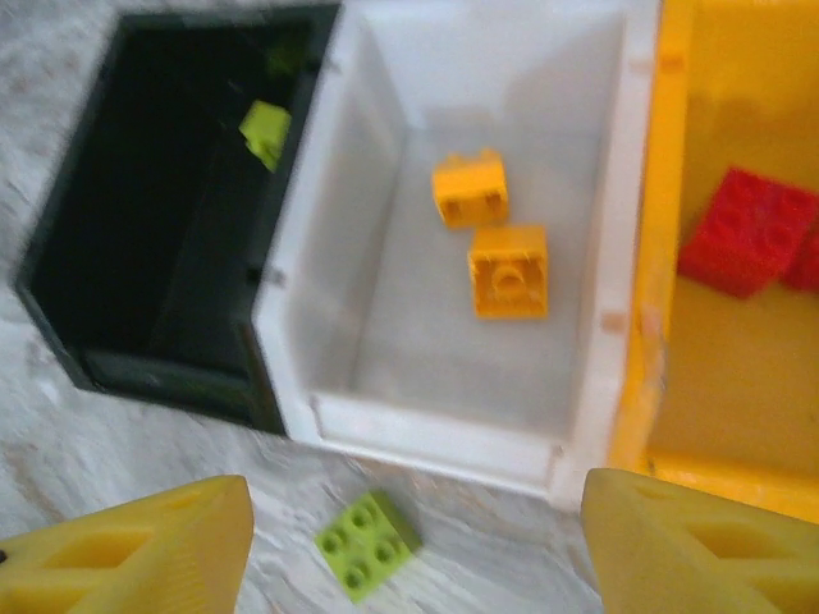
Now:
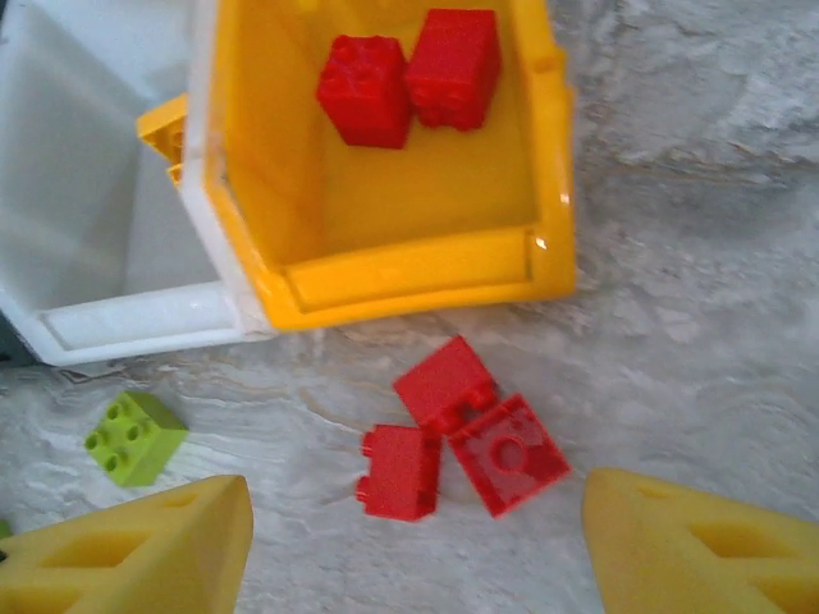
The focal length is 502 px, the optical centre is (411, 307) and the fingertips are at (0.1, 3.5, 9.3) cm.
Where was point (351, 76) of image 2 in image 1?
[757, 230]
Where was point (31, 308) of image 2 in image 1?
[303, 386]
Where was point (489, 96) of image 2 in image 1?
out of view
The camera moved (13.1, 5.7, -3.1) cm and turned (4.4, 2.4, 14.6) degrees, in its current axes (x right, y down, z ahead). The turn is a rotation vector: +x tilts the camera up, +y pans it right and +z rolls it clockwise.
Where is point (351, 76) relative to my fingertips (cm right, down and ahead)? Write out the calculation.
Same point in image 1: (757, 230)
Lens distortion: small
Without the rotation = (757, 230) rotated by (-4.4, -2.4, -14.6) degrees = (698, 192)
Parallax in x = 698 - 351 = 347 px
Pixels from centre = 698 - 411 = 287 px
Depth = (focal length * move right - pixels from centre * move ahead) / parallax = (502 * 13.1 - 287 * (-3.1)) / 347 = (6576.2 - (-889.7)) / 347 = 7465.9 / 347 = 21.5 cm
Right of the camera = (x - centre x) * depth / focal length = (351 - 411) * 21.5 / 502 = -2.6 cm
Down from the camera = (y - centre y) * depth / focal length = (76 - 307) * 21.5 / 502 = -9.9 cm
Offset = (right, down, depth) - fingertips = (-2.6, -9.9, 21.5) - (0.1, 3.5, 9.3) = (-2.7, -13.4, 12.2) cm
If I closed now, would that point be between the fingertips? no
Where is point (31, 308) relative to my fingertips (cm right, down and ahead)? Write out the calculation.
Same point in image 1: (303, 386)
Lens distortion: small
Without the rotation = (303, 386) rotated by (-4.4, -2.4, -14.6) degrees = (308, 455)
Parallax in x = 308 - 31 = 277 px
Pixels from centre = 308 - 411 = -103 px
Depth = (focal length * move right - pixels from centre * move ahead) / parallax = (502 * 13.1 - (-103) * (-3.1)) / 277 = (6576.2 - 319.3) / 277 = 6256.9 / 277 = 22.6 cm
Right of the camera ~ -17.4 cm
Down from the camera ~ 0.1 cm
Offset = (right, down, depth) - fingertips = (-17.4, 0.1, 22.6) - (0.1, 3.5, 9.3) = (-17.5, -3.4, 13.3) cm
If I closed now, would that point be between the fingertips? no
